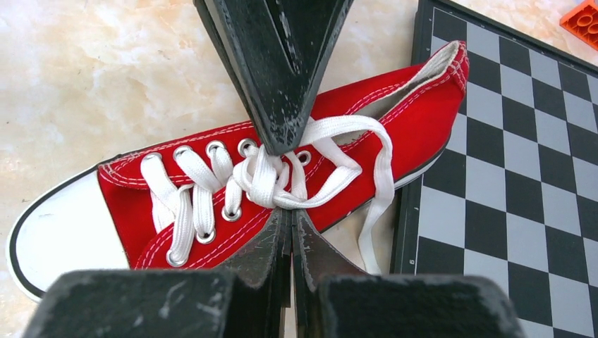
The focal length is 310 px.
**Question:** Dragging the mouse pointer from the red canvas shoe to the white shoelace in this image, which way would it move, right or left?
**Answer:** right

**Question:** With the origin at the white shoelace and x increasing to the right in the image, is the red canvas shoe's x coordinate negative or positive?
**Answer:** negative

